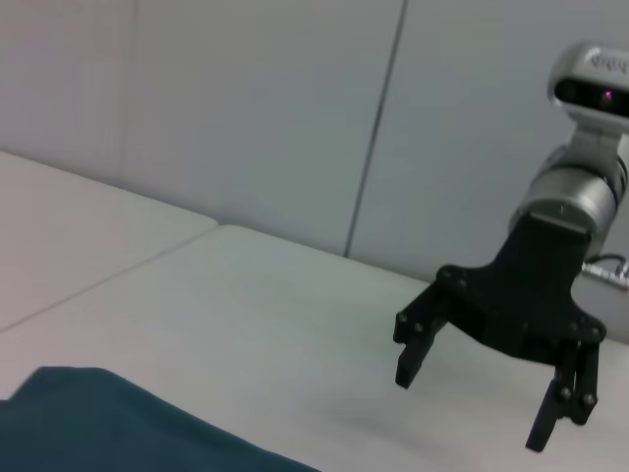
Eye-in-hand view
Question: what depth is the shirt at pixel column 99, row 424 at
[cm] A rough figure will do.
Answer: 42 centimeters.

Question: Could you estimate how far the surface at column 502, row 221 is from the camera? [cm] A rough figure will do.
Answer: 80 centimeters.

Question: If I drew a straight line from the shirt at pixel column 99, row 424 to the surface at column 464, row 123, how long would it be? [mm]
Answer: 577 millimeters.

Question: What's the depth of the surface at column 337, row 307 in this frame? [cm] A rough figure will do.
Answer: 70 centimeters.

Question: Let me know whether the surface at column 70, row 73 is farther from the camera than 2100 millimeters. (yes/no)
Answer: No.

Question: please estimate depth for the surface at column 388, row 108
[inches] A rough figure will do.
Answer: 32 inches.

